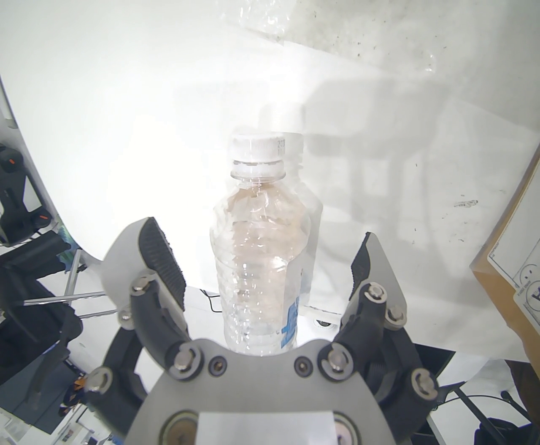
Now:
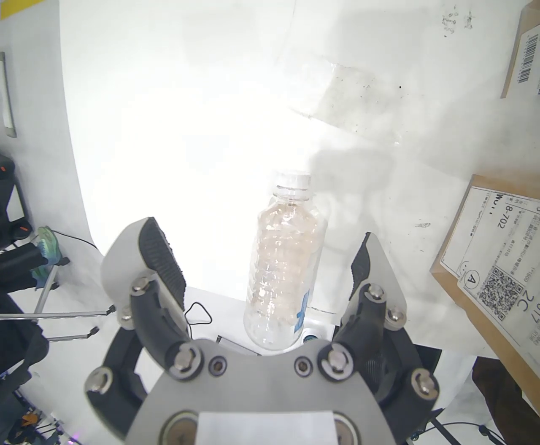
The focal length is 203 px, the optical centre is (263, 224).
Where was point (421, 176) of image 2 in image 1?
[469, 126]
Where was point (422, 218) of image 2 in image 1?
[467, 193]
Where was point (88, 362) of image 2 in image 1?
hidden
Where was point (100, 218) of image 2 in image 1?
[68, 212]
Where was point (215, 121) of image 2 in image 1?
[151, 71]
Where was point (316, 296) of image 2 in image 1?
[314, 295]
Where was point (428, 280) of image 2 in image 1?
[466, 279]
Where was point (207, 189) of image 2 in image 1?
[162, 170]
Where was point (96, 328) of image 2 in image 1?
hidden
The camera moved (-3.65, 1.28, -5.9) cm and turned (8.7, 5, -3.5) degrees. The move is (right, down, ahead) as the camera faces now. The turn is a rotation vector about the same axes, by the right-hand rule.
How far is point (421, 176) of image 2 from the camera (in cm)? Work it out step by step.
Same point in image 1: (469, 126)
Lens distortion: too large to triangulate
Estimated depth ≈ 17.5 cm
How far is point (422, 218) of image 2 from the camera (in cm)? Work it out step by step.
Same point in image 1: (467, 193)
Lens distortion: too large to triangulate
Estimated depth ≈ 18.7 cm
